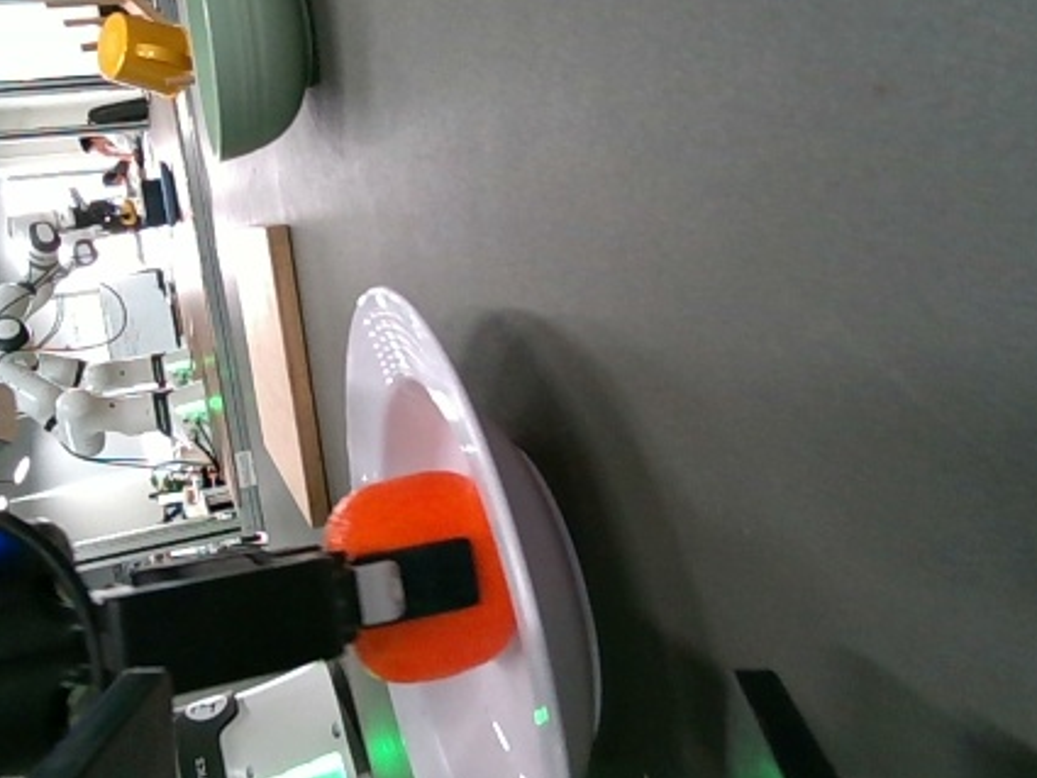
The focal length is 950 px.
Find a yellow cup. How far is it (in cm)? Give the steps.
Location: (142, 52)
Edges: (139, 86), (155, 22)
Apparent size = √((155 - 139)² + (86 - 22)²) = 66 px
Actual size ≈ 6.5 cm
Distance = focal length · actual size / apparent size = 950 · 6.5 / 66 = 93.6 cm
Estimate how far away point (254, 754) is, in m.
0.81
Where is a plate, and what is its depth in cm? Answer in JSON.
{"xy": [496, 735], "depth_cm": 34.3}
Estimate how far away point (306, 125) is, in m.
0.57
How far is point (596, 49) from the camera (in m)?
0.21
